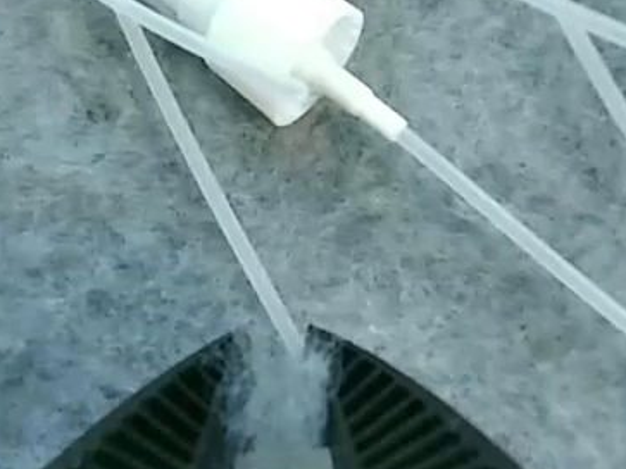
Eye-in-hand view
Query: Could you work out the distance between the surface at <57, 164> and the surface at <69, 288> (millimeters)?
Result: 22 mm
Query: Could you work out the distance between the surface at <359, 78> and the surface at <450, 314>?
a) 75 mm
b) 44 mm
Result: b
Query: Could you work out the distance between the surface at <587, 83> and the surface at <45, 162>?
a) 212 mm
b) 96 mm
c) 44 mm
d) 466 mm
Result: b
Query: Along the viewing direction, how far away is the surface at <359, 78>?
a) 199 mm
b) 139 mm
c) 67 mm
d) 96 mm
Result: b
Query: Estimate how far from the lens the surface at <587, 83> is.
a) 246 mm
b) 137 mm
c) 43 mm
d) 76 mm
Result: b
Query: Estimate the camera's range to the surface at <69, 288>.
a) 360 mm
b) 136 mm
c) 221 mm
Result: b
